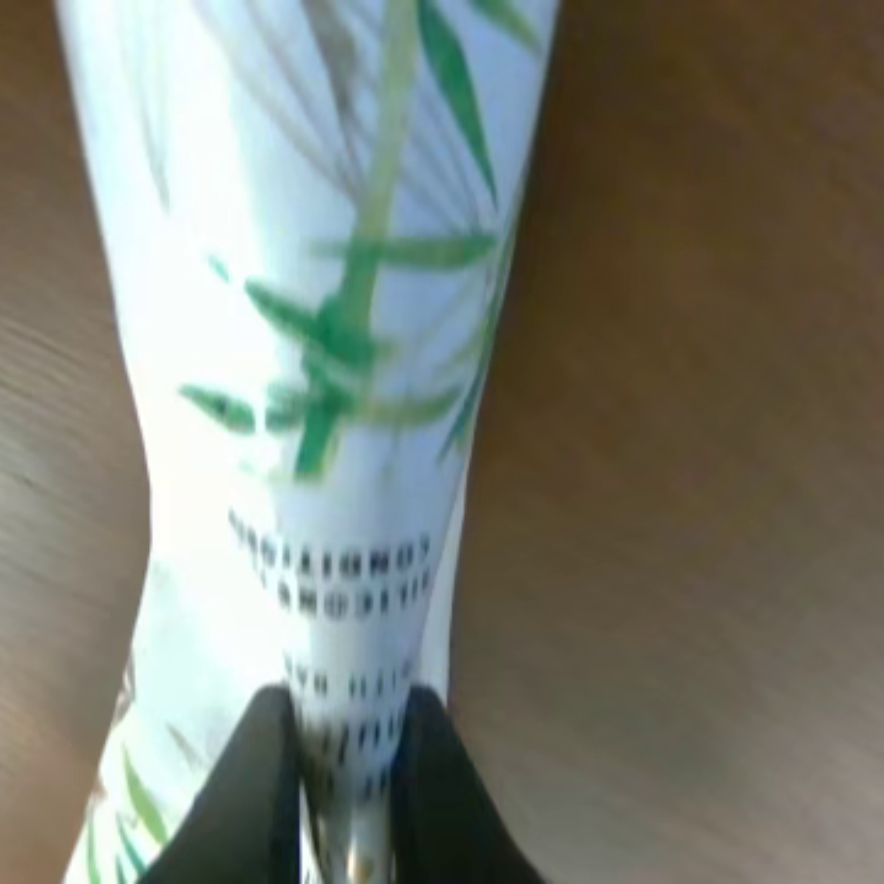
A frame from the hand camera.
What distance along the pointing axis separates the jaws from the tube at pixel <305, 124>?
0.020 m ahead.
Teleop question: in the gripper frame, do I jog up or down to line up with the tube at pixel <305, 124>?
It's up in the gripper's frame.
